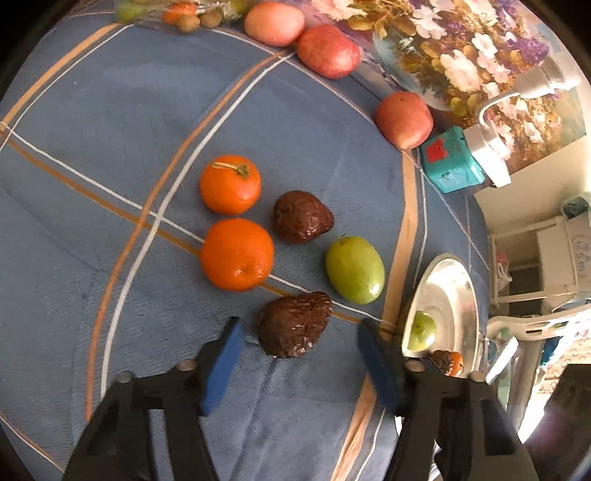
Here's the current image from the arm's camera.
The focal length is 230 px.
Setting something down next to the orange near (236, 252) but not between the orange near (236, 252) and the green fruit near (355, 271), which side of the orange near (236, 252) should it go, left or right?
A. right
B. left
B.
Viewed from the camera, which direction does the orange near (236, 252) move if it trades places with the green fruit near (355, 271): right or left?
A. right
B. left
A.
